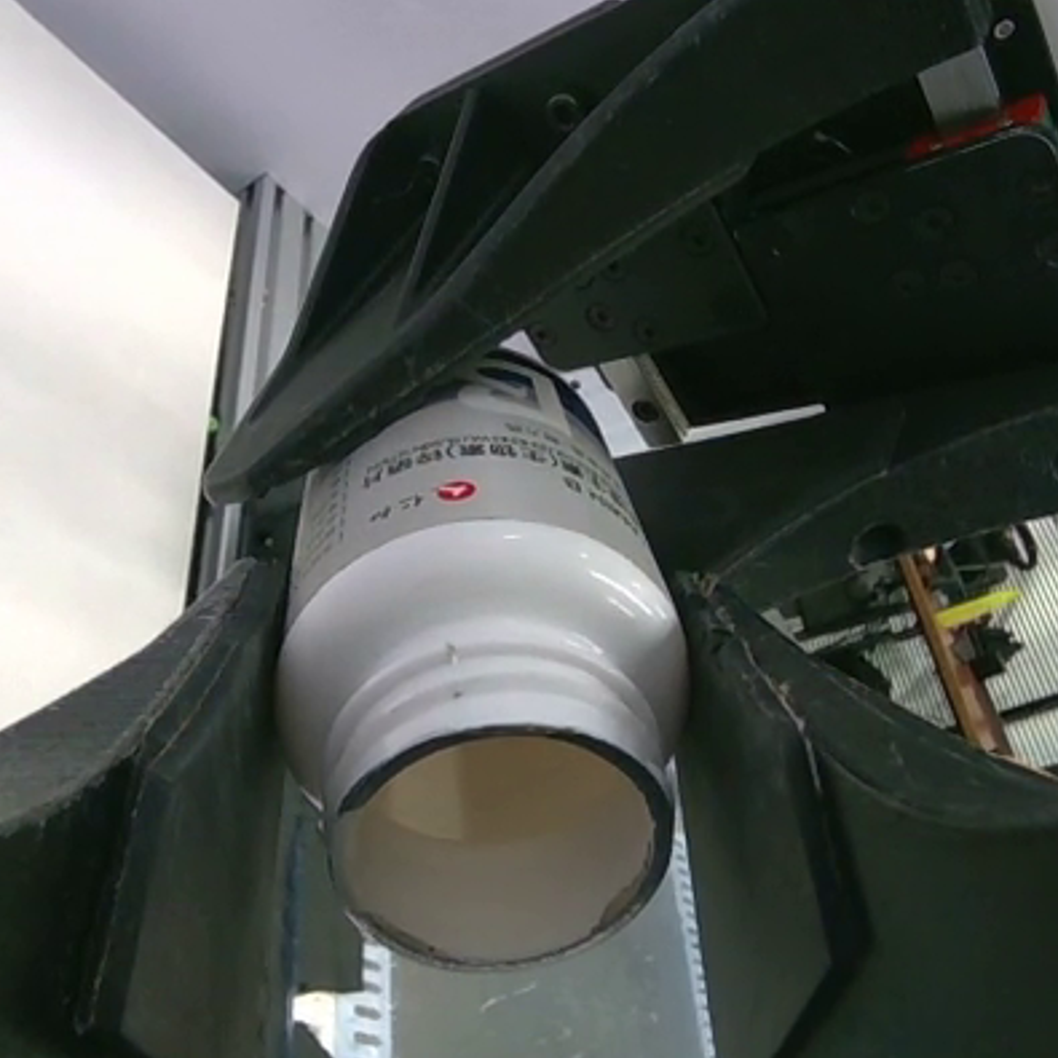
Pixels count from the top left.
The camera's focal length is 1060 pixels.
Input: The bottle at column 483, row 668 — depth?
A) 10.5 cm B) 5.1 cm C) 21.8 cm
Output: A) 10.5 cm
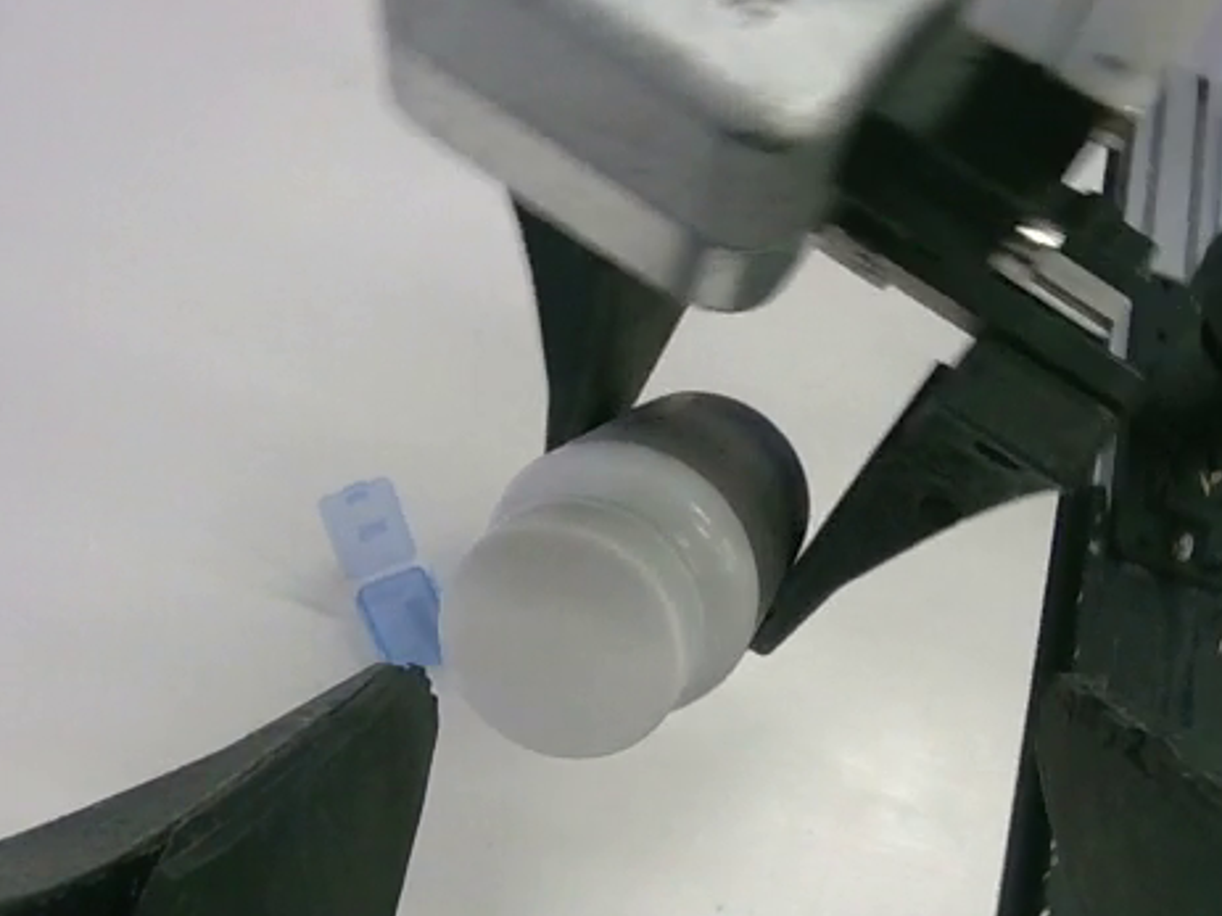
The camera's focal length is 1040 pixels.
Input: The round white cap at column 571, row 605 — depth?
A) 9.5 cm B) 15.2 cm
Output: B) 15.2 cm
